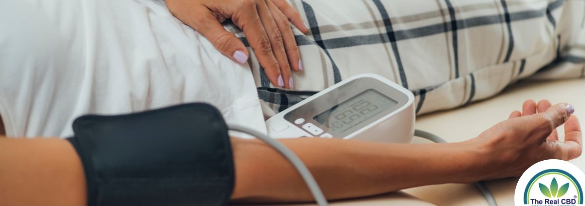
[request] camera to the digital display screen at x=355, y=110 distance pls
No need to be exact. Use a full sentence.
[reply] Along the camera's viewing axis, the digital display screen at x=355, y=110 is 34 inches out.
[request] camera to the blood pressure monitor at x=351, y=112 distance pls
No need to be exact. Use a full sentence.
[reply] Along the camera's viewing axis, the blood pressure monitor at x=351, y=112 is 34 inches out.
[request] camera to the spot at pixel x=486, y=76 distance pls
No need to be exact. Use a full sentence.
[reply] Along the camera's viewing axis, the spot at pixel x=486, y=76 is 40 inches out.
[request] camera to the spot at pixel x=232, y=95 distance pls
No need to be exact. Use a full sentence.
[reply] Along the camera's viewing axis, the spot at pixel x=232, y=95 is 33 inches out.
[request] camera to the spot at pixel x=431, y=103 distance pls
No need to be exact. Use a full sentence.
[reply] Along the camera's viewing axis, the spot at pixel x=431, y=103 is 39 inches out.
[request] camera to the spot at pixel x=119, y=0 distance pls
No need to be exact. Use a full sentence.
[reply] Along the camera's viewing axis, the spot at pixel x=119, y=0 is 34 inches out.
